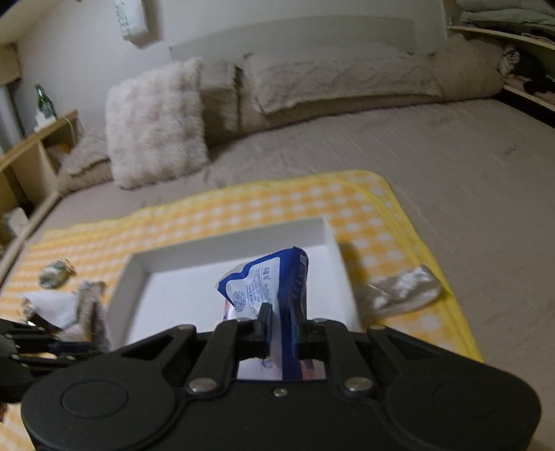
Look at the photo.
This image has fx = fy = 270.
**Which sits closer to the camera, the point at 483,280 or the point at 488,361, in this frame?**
The point at 488,361 is nearer.

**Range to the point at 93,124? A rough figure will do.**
Roughly 41 inches.

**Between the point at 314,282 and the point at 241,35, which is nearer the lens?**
The point at 314,282, I think.

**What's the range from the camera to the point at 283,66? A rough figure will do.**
32 inches.

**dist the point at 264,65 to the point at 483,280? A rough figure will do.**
Somewhere around 36 inches.

